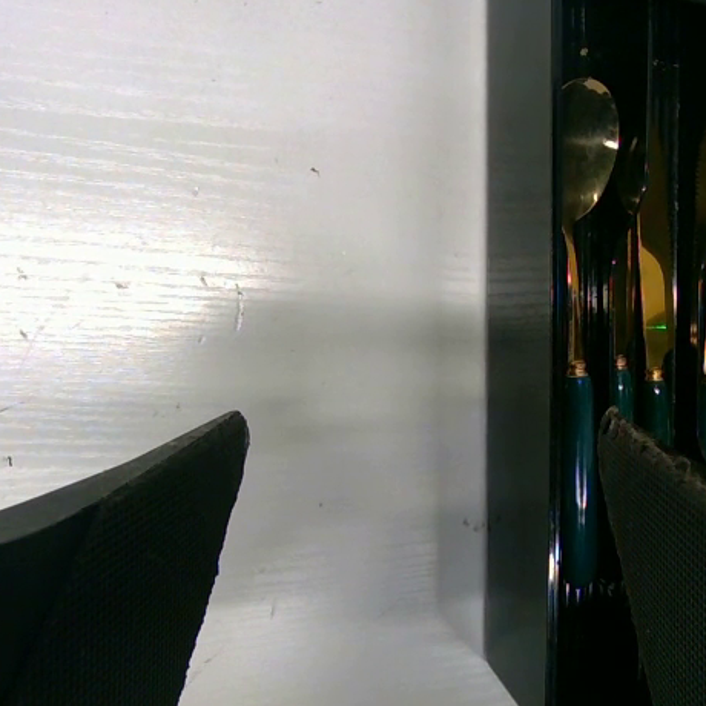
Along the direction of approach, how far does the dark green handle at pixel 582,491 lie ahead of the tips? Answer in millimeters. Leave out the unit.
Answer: 20
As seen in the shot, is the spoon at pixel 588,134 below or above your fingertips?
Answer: Above.
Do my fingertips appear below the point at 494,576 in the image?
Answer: No.
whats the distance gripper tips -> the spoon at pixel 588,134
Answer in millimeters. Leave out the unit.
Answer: 118
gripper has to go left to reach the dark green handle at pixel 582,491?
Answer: No.
